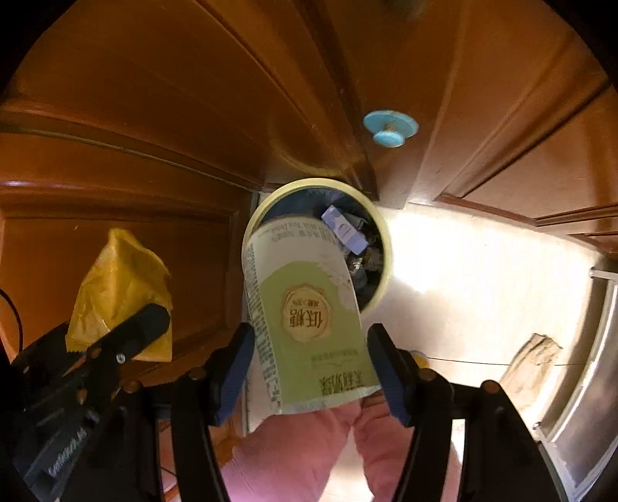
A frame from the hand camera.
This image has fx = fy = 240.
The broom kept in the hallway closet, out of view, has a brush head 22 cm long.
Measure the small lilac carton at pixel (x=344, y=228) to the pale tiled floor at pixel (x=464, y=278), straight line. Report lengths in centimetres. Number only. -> 31.8
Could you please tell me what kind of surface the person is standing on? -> A pale tiled floor
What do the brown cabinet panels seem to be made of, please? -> Varnished wood
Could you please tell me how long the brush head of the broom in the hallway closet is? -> 22 cm
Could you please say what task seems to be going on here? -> The gripper seems to be putting a green and white package into a round bin.
